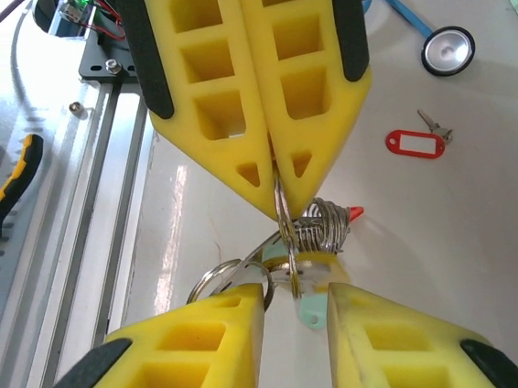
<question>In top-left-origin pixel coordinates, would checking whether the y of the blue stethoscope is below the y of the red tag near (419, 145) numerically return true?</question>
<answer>yes</answer>
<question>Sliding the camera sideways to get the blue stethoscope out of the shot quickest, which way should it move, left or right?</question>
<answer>left</answer>
